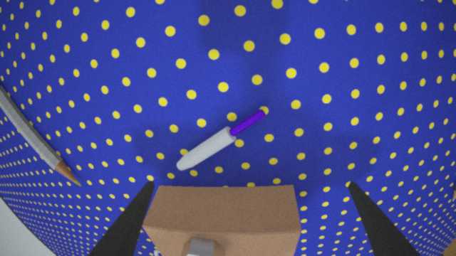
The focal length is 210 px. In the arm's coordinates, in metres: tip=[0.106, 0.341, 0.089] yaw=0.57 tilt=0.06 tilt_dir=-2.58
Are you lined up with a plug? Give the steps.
Plug: at (218, 141)
Where the gripper would land: (255, 148)
Offset right in the image: about -0.017 m
Offset up in the image: about 0.007 m
Image right, in the arm's axes = (cos(yaw), sin(yaw)) = (cos(0.57), sin(0.57)) = (0.842, 0.540)
Image up, in the arm's axes = (-sin(yaw), cos(yaw)) = (-0.540, 0.842)
Move = offset right * image right + offset up * image up = -0.017 * (0.842, 0.540) + 0.007 * (-0.540, 0.842) = (-0.018, -0.003) m
Goal = tip + move = (0.106, 0.341) + (-0.018, -0.003) = (0.088, 0.338) m
Distance to move = sqrt((-0.018)^2 + (-0.003)^2) = 0.018 m
Lined up (within 0.02 m)? 0.018 < 0.02, so yes
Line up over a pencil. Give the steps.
Pencil: at (33, 136)
Where the gripper would land: (255, 148)
Offset right in the image: about -0.152 m
Offset up in the image: about 0.000 m
Image right, in the arm's axes = (cos(yaw), sin(yaw)) = (cos(0.57), sin(0.57)) = (0.842, 0.540)
Image up, in the arm's axes = (-sin(yaw), cos(yaw)) = (-0.540, 0.842)
Move = offset right * image right + offset up * image up = -0.152 * (0.842, 0.540) + 0.000 * (-0.540, 0.842) = (-0.128, -0.082) m
Goal = tip + move = (0.106, 0.341) + (-0.128, -0.082) = (-0.022, 0.259) m
Distance to move = sqrt((-0.128)^2 + (-0.082)^2) = 0.152 m
Lined up to begin with (within 0.02 m)? 0.152 >= 0.02, so no
